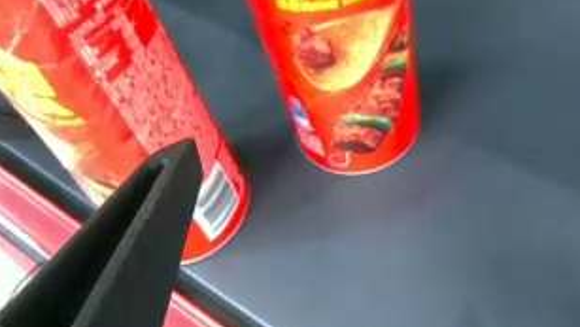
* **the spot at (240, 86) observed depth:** 14.3 in
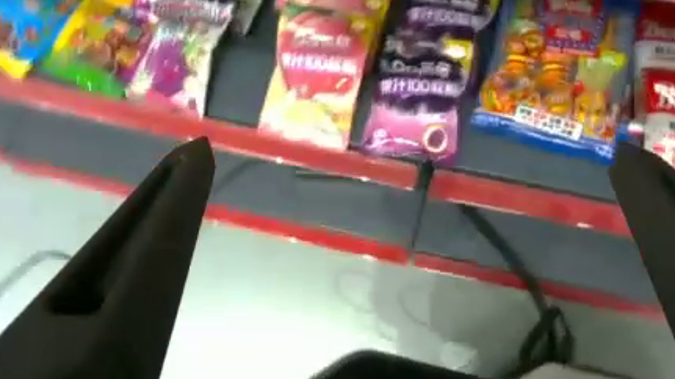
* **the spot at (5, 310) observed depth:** 44.8 in
